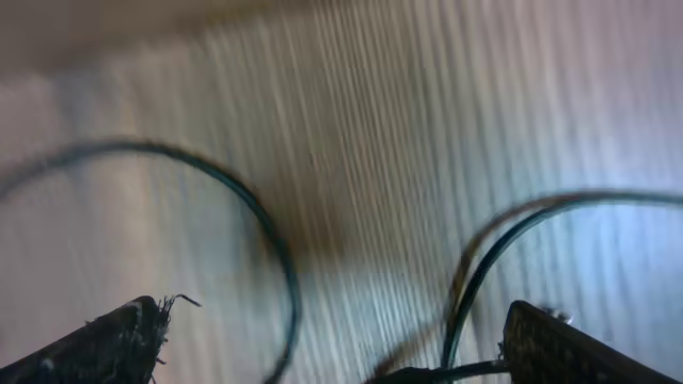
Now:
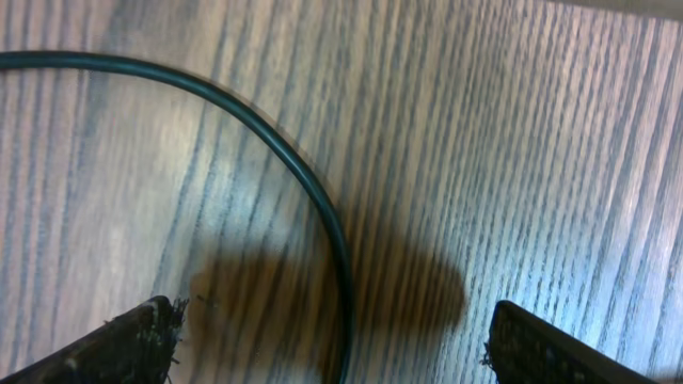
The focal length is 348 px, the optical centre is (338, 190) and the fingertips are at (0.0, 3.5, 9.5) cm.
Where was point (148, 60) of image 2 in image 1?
[98, 140]
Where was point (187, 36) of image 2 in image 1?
[116, 117]
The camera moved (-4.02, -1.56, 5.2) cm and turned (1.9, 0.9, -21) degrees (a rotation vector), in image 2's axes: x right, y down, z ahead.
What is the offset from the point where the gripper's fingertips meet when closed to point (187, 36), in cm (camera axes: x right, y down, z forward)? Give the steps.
In image 1: (116, 117)
Lens distortion: small
Without the rotation = (116, 117) rotated by (-1.9, -0.9, 21) degrees = (150, 53)
Parallax in x = 150 - 187 = -37 px
Pixels from centre = 150 - 338 = -188 px
Depth = (focal length × move right - pixels from centre × move ahead) / parallax = (348 × (-4.02) - (-188) × 5.2) / (-37) = (-1398.96 - (-977.6)) / (-37) = -421.36 / (-37) = 11.4 cm
Right of the camera = (x - centre x) × depth / focal length = (187 - 338) × 11.4 / 348 = -4.9 cm
Down from the camera = (y - centre y) × depth / focal length = (36 - 190) × 11.4 / 348 = -5.0 cm
From the fingertips = (right, down, depth) - fingertips = (-4.9, -5.0, 11.4) - (0.0, 3.5, 9.5) = (-4.9, -8.5, 1.9) cm
Would the fingertips close on that exact spot? no
